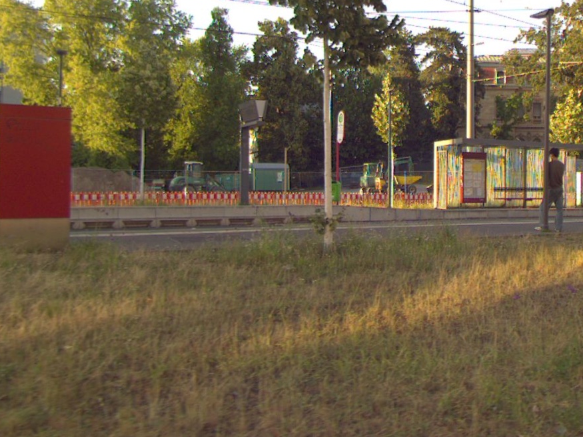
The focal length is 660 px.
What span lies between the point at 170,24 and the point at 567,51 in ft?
140

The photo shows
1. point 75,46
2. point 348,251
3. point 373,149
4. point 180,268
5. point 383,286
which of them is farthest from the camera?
point 373,149

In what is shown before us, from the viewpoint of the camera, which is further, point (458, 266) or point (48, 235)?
point (48, 235)

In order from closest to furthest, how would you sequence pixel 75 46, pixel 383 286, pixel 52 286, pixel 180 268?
pixel 52 286, pixel 383 286, pixel 180 268, pixel 75 46

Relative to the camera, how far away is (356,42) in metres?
9.72

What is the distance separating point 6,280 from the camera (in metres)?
7.60

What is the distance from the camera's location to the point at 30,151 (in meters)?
9.68

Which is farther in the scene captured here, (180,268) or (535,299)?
(180,268)

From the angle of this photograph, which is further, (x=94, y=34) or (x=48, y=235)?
(x=94, y=34)

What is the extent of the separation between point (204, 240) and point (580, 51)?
69098mm

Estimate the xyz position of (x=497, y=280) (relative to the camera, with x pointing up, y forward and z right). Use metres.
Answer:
(-0.76, 8.03, 2.58)

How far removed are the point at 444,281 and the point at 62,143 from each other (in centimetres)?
569

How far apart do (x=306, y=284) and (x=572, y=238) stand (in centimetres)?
680

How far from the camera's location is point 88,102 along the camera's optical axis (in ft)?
185

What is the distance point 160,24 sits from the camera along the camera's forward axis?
65365mm

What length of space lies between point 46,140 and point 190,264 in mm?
2885

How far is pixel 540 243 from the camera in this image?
1093cm

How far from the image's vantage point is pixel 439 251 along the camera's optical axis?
9.79 metres

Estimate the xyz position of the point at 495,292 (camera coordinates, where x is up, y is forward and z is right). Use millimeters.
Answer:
(-829, 7427, 2366)

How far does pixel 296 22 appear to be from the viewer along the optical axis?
959cm

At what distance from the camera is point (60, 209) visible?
9893 mm

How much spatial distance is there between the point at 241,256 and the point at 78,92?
50.8 meters

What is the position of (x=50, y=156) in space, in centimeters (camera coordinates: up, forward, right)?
(85, 978, -333)
